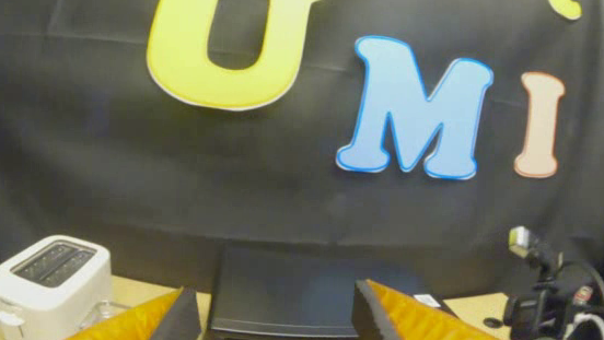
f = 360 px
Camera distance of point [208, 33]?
approx. 62.2 cm

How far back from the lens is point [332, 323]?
approx. 40.2 cm

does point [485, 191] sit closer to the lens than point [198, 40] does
no

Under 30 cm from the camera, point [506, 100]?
no

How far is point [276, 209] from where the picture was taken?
approx. 71.5 cm

